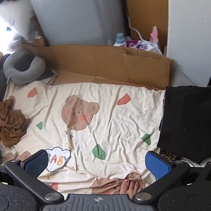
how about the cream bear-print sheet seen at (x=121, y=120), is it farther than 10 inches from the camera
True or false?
true

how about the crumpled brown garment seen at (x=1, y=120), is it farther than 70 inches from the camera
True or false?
false

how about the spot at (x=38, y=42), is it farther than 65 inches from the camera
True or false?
false

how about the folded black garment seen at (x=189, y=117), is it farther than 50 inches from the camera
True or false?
false

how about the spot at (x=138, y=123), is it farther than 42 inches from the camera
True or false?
false

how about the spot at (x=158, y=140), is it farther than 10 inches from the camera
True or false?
true

